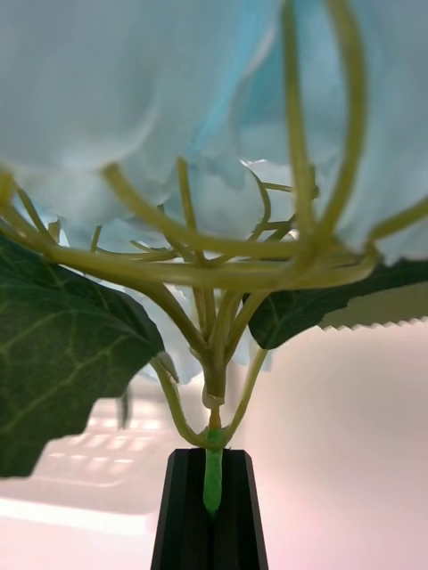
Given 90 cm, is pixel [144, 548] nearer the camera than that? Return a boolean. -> True
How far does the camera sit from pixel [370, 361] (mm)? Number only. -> 312
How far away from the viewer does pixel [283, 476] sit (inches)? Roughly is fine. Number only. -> 13
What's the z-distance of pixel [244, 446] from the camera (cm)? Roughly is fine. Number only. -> 35
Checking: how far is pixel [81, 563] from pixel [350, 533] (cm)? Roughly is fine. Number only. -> 32
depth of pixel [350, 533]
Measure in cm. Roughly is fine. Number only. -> 32
